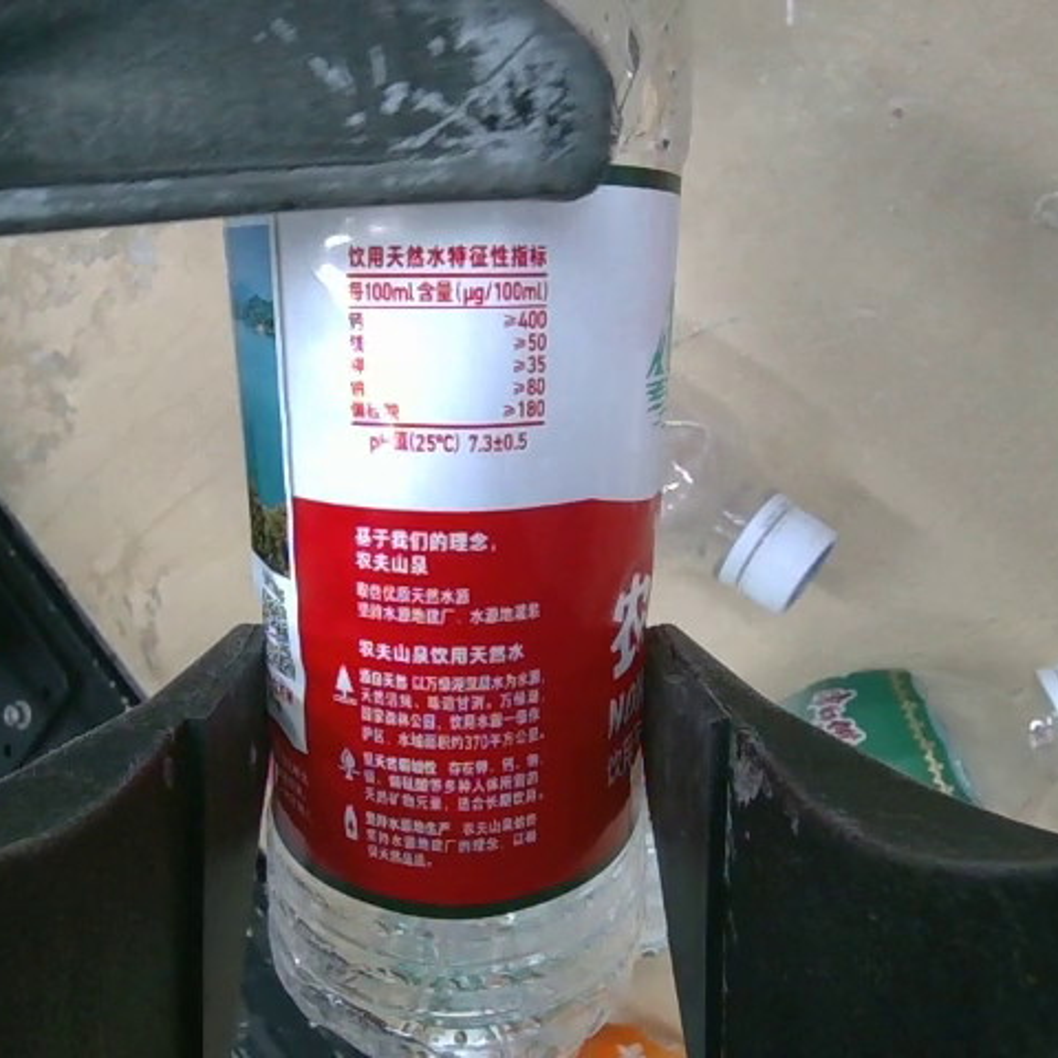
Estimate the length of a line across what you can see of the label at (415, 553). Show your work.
Physical size ≈ 4.9 cm
Opposite edges: (257, 567), (653, 534)
Size in pixels = sqrt((653 - 257)^2 + (567 - 534)^2) = 397 px
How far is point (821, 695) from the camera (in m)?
0.265
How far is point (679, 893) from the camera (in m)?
0.114
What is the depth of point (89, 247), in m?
0.465
